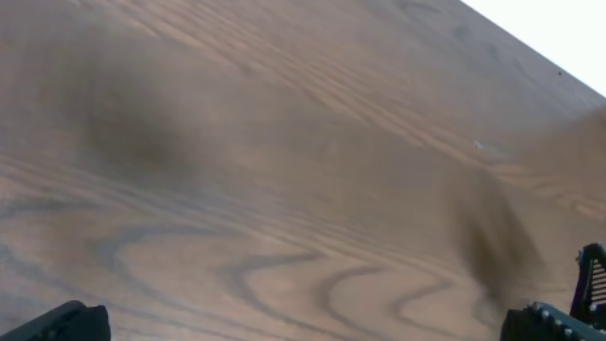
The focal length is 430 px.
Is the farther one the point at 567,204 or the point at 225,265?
the point at 567,204

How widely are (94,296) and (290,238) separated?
7.21 inches

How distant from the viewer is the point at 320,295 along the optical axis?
0.426 meters

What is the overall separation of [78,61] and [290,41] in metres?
0.240

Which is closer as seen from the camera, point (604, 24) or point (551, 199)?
point (551, 199)

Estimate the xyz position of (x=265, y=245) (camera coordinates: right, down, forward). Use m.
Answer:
(-0.036, 0.073, 0.413)

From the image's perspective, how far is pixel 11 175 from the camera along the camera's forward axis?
32.2 centimetres

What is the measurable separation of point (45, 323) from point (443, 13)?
777 mm

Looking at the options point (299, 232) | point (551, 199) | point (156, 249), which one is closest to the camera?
point (156, 249)

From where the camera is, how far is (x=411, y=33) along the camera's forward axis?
66.5 centimetres

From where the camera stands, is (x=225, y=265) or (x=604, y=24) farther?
(x=604, y=24)

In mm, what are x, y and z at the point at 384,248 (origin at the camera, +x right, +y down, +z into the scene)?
(93, 89, 491)

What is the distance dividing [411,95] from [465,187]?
6.02 inches

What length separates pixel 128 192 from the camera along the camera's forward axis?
0.363m

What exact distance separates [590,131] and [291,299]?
0.826 m

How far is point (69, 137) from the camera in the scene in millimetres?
353

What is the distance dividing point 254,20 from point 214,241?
26.7 centimetres

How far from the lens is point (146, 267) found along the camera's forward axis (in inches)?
13.79

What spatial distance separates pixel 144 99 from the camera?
398 millimetres

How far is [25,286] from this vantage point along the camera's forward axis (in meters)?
0.304

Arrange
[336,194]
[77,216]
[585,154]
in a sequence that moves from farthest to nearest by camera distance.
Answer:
1. [585,154]
2. [336,194]
3. [77,216]

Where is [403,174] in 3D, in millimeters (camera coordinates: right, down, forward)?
(130, 5, 550)

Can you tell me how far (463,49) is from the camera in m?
0.732
